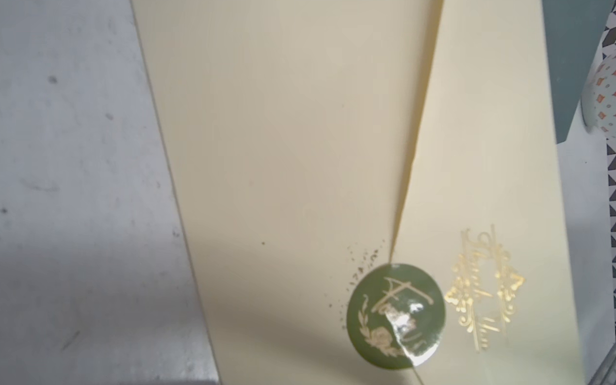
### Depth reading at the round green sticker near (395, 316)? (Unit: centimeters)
The round green sticker near (395, 316) sits about 9.5 cm away.

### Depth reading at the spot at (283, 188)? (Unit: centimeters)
The spot at (283, 188) sits about 9.5 cm away.

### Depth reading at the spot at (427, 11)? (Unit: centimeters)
The spot at (427, 11) sits about 9.4 cm away.

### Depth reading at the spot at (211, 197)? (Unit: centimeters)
The spot at (211, 197) sits about 9.1 cm away.

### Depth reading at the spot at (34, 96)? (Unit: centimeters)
The spot at (34, 96) sits about 7.5 cm away.

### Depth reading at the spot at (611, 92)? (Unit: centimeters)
The spot at (611, 92) sits about 37.4 cm away.

